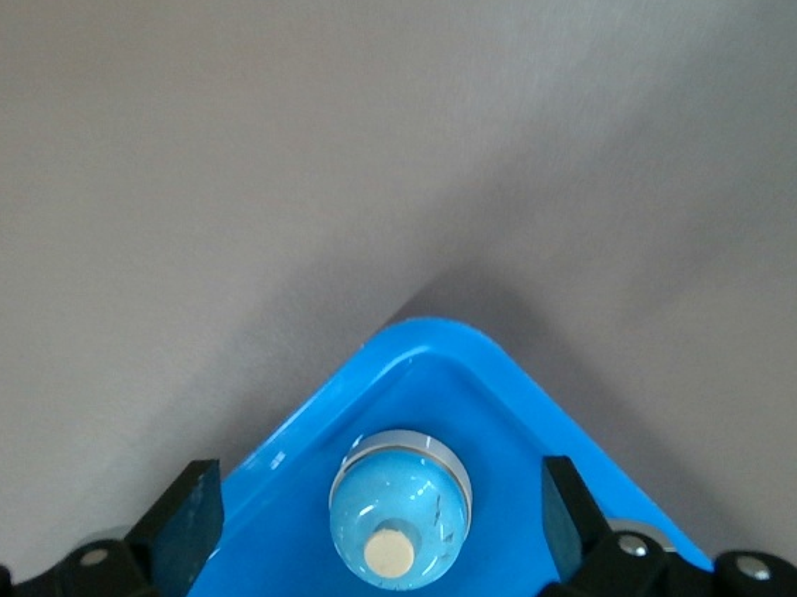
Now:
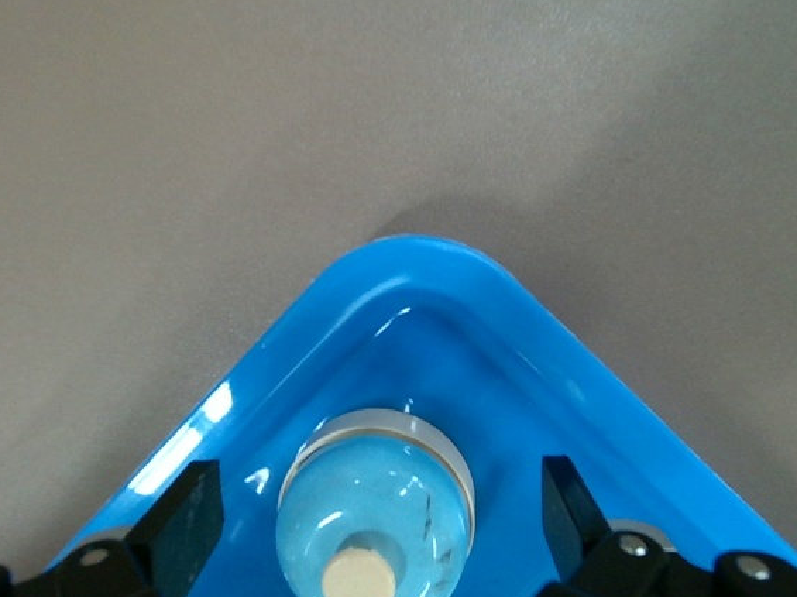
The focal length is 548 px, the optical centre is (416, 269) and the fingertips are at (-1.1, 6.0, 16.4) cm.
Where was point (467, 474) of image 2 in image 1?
[466, 479]
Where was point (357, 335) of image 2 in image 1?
[389, 380]
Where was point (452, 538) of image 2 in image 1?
[453, 525]
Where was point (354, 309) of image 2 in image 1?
[388, 368]
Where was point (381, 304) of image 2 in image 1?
[408, 363]
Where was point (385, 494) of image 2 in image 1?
[408, 493]
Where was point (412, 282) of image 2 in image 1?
[431, 350]
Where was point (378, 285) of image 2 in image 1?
[407, 352]
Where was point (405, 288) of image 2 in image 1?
[426, 353]
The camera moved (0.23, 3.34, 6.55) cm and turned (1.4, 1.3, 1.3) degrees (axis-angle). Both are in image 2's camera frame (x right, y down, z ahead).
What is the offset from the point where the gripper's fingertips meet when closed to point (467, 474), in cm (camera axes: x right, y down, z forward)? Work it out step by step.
In image 1: (466, 479)
Lens distortion: small
Corrected for the turn = (466, 479) rotated by (-1.4, -1.3, -1.3) degrees = (459, 493)
Disparity in y = 493 − 474 = 19 px
Pixels from centre = 493 − 269 = 224 px
Depth = (focal length × move down − pixels from centre × move ahead) / disparity = (548 × 3.34 − 224 × 6.55) / 19 = (1830.32 − 1467.2) / 19 = 363.12 / 19 = 19.1 cm
Right of the camera = (x − centre x) × depth / focal length = (467 − 416) × 19.1 / 548 = 1.8 cm
Down from the camera = (y − centre y) × depth / focal length = (474 − 269) × 19.1 / 548 = 7.1 cm
Offset = (right, down, depth) − fingertips = (1.8, 7.1, 19.1) − (-1.1, 6.0, 16.4) = (2.9, 1.1, 2.7) cm
Is that point where the fingertips would close? no
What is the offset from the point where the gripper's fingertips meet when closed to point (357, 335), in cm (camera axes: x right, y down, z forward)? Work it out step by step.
In image 1: (389, 380)
Lens distortion: small
Corrected for the turn = (389, 380) rotated by (-1.4, -1.3, -1.3) degrees = (379, 395)
Disparity in y = 395 − 335 = 60 px
Pixels from centre = 395 − 269 = 126 px
Depth = (focal length × move down − pixels from centre × move ahead) / disparity = (548 × 3.34 − 126 × 6.55) / 60 = (1830.32 − 825.3) / 60 = 1005.02 / 60 = 16.8 cm
Right of the camera = (x − centre x) × depth / focal length = (357 − 416) × 16.8 / 548 = -1.8 cm
Down from the camera = (y − centre y) × depth / focal length = (335 − 269) × 16.8 / 548 = 2.0 cm
Offset = (right, down, depth) − fingertips = (-1.8, 2.0, 16.8) − (-1.1, 6.0, 16.4) = (-0.7, -4.0, 0.4) cm
Is that point where the fingertips would close? no
